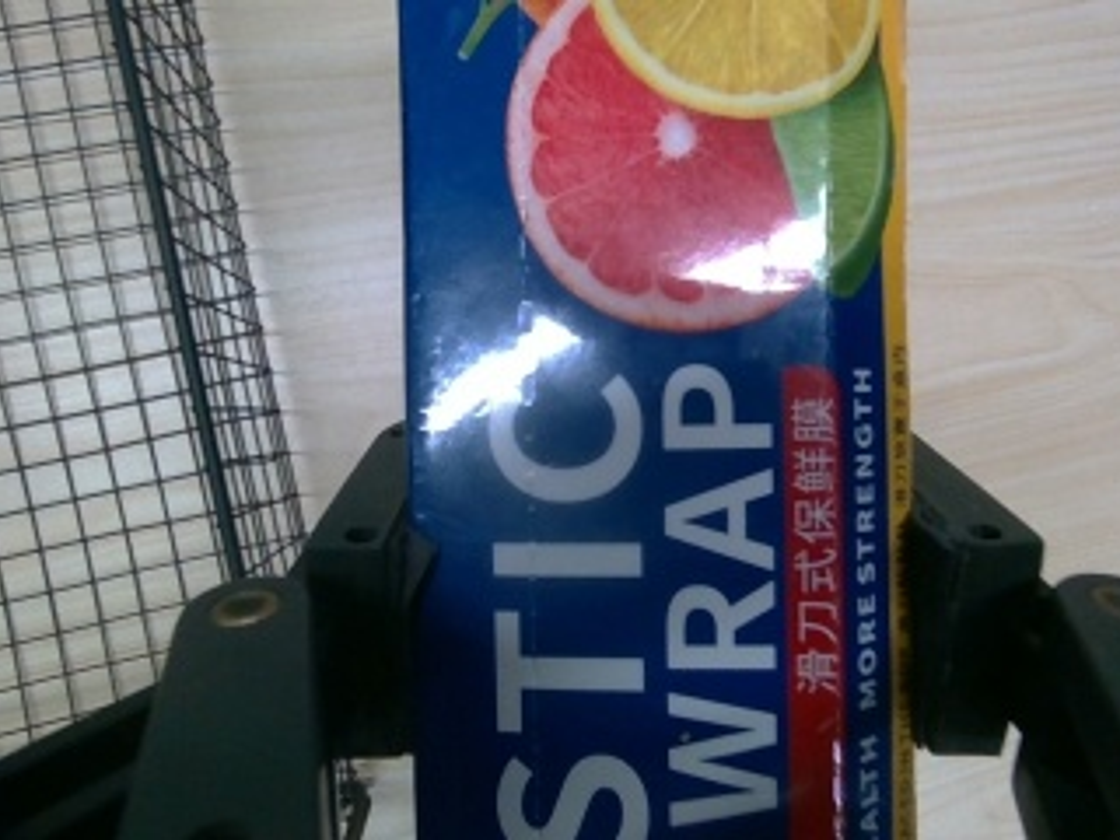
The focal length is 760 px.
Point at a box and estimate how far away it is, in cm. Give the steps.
Location: (656, 351)
Edges: (406, 423), (903, 415)
Span in pixels = √((903 − 406)² + (423 − 415)²) = 497 px
True span ≈ 4.3 cm
Distance = focal length × true span ÷ span in pixels = 760 × 4.3 ÷ 497 = 6.6 cm
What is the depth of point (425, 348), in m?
0.066
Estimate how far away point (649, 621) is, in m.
0.065
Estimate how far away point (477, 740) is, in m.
0.066
